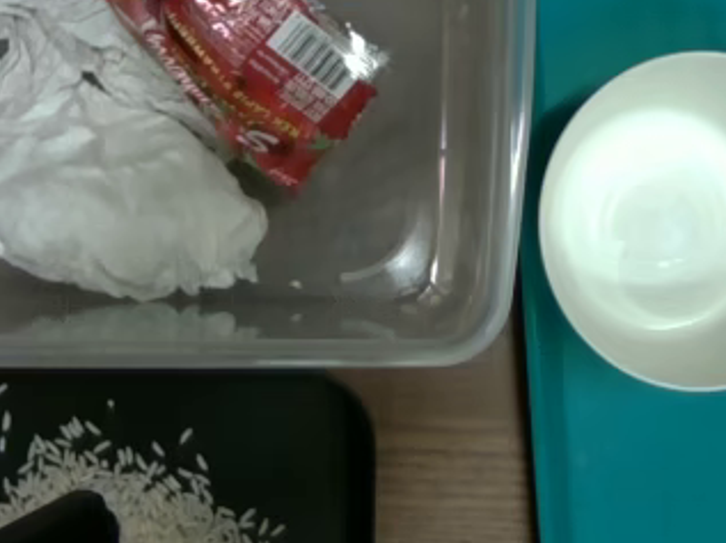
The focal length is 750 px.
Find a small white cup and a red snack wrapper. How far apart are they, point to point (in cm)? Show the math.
Small white cup: pixel (697, 211), depth ≈ 30.5 cm
Red snack wrapper: pixel (275, 69), depth ≈ 26.1 cm
Difference across the image ≈ 16.8 cm
Depth difference = 30.5 − 26.1 = 4.4 cm
Total distance = √(difference across the image² + depth difference²) = √(16.8² + 4.4²) = 17.4 cm
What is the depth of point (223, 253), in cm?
25.6
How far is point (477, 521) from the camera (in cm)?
30.2
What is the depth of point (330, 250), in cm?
28.9
